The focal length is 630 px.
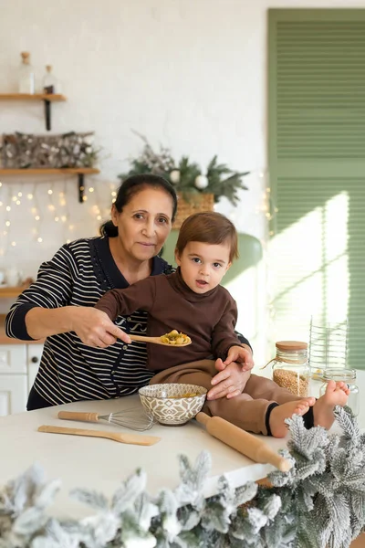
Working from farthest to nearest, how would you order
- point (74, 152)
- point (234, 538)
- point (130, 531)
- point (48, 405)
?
point (74, 152), point (48, 405), point (234, 538), point (130, 531)

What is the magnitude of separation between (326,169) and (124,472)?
2927mm

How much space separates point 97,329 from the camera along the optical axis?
4.66ft

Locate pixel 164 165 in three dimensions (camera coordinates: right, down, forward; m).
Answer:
(-0.10, -0.60, 3.46)

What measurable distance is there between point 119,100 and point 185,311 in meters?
2.35

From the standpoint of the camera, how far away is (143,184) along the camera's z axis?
1752mm

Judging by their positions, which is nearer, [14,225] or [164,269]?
[164,269]

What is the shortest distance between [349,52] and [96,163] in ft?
5.29

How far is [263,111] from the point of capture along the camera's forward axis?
3.70 meters

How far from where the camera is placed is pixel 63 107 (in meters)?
3.67

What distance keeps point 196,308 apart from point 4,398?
1.93m

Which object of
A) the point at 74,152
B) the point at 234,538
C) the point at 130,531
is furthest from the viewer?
the point at 74,152

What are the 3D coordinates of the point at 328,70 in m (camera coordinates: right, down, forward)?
(0.85, -1.18, 3.66)

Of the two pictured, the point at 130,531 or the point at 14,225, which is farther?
the point at 14,225

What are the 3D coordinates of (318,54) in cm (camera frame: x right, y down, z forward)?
(79, -128, 365)

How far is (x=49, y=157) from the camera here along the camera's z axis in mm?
3586

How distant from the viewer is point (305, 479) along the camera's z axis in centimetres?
119

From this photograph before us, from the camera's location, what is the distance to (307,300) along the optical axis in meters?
3.75

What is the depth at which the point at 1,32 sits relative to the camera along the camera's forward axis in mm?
3635

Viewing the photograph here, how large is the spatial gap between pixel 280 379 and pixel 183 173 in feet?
6.40

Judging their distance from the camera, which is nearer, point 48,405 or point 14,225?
point 48,405

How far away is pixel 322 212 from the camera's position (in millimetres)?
3719

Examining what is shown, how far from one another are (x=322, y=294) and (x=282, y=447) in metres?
2.56
